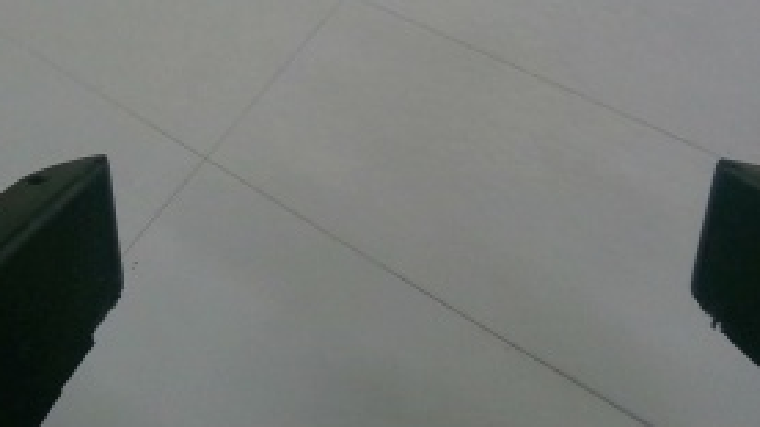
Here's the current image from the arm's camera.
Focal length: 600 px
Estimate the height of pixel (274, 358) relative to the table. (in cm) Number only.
0.0
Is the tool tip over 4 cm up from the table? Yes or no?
yes
